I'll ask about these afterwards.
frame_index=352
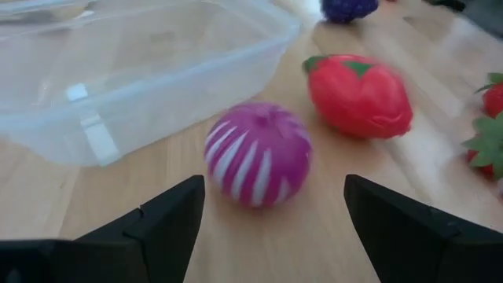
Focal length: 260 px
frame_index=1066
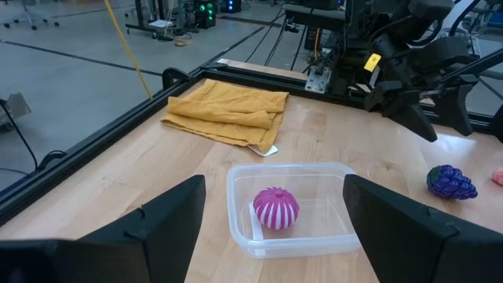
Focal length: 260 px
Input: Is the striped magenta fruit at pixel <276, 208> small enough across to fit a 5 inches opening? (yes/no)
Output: yes
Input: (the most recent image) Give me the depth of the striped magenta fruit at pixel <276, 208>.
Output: Roughly 11.9 inches.
